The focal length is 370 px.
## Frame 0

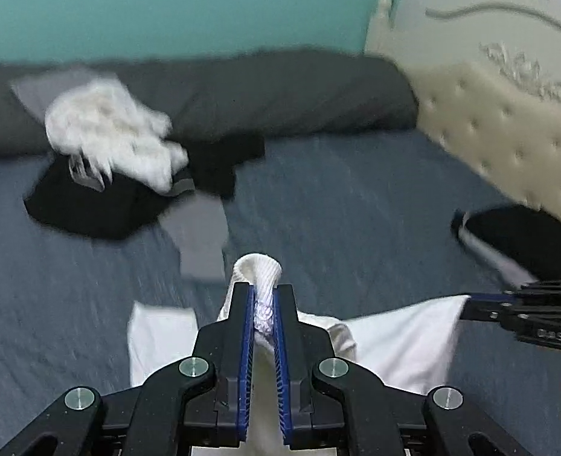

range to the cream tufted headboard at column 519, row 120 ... 0.87 m
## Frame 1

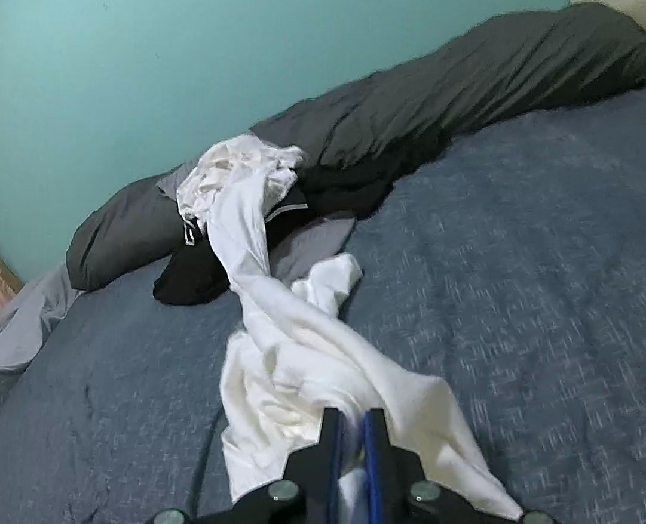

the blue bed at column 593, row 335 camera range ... 0.19 m
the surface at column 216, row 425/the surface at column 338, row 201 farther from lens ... the surface at column 338, row 201
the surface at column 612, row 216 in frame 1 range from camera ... 0.27 m
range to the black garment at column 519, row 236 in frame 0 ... 0.68 m
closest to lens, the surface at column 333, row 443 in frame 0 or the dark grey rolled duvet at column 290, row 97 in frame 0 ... the surface at column 333, row 443 in frame 0
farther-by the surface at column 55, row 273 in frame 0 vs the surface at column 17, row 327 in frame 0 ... 0.10 m
